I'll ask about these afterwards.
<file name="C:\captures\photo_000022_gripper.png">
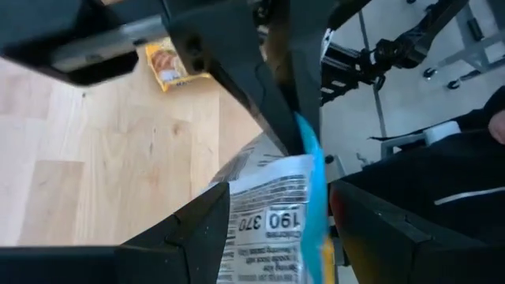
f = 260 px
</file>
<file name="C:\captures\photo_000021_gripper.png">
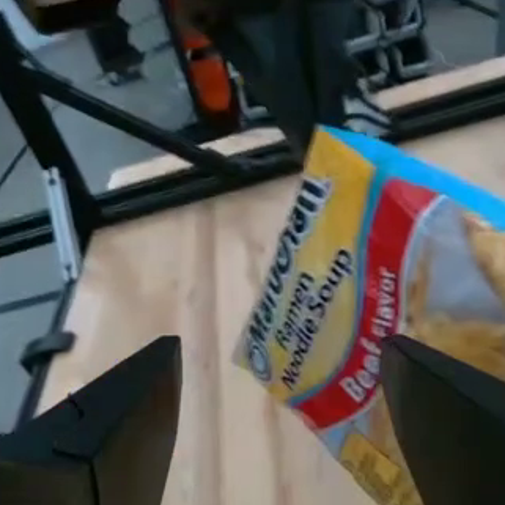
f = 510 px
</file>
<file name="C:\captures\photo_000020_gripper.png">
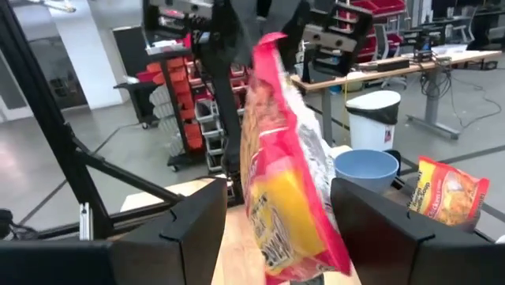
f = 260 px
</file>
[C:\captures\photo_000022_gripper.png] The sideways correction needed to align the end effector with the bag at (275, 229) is 2 mm left.
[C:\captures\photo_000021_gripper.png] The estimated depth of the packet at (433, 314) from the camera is 151 mm.
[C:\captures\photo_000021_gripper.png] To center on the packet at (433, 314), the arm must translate right.
